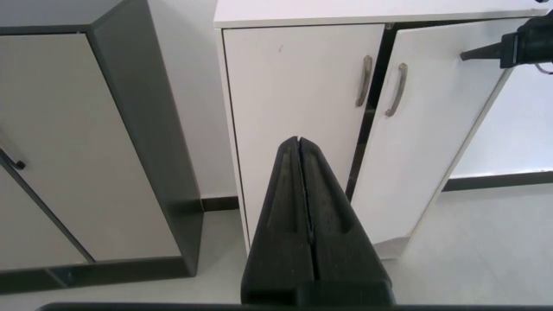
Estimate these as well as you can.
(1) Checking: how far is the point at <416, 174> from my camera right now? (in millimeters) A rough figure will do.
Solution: 637 mm
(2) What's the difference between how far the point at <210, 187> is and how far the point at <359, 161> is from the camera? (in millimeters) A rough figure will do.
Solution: 387 mm
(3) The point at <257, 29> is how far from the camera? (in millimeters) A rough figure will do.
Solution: 401 mm
